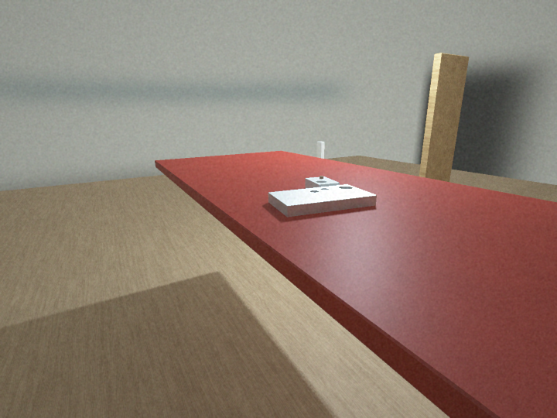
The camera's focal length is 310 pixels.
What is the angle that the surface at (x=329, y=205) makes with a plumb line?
1°
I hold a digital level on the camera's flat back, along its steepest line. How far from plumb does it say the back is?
17°
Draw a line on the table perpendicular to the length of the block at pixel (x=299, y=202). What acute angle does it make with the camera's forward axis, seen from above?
21°
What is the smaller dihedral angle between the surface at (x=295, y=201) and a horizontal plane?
2°
